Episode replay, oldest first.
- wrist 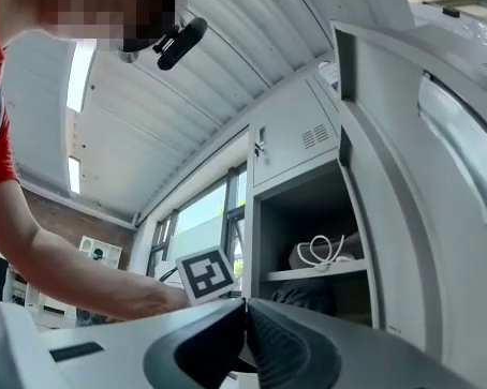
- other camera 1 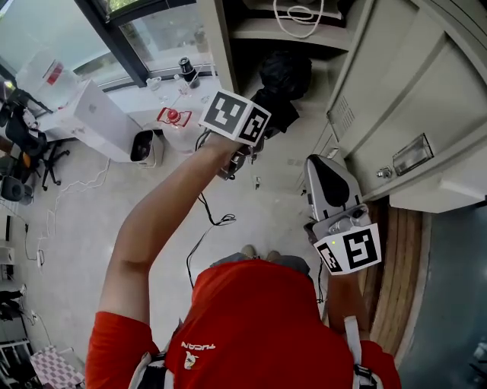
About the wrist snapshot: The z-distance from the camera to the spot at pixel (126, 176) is 2.7 m.
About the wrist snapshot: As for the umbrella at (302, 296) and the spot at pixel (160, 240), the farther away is the spot at pixel (160, 240).
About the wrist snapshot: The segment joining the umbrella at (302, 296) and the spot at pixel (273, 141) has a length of 0.5 m.
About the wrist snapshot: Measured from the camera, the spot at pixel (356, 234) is 0.4 m away.
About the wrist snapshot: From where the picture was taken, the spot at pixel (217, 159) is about 2.0 m away.
